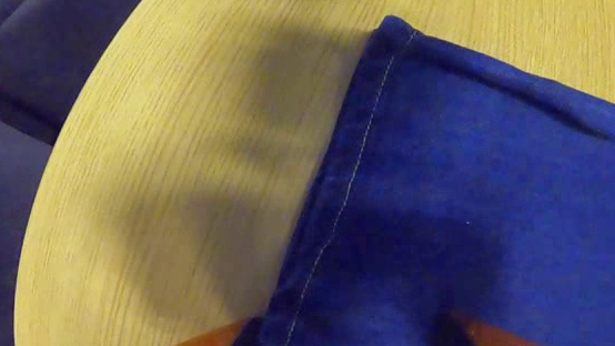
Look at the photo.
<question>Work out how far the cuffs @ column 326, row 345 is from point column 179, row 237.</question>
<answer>About 8.4 cm apart.</answer>
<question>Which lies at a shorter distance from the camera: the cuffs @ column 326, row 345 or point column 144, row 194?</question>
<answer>Pretty sure it's the cuffs @ column 326, row 345.</answer>
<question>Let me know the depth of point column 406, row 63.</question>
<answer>About 15.0 cm.</answer>
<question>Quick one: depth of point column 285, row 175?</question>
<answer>The depth is 15.4 cm.</answer>
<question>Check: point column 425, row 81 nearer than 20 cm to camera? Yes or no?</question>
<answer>Yes.</answer>
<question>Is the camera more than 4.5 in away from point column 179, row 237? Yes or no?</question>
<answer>Yes.</answer>
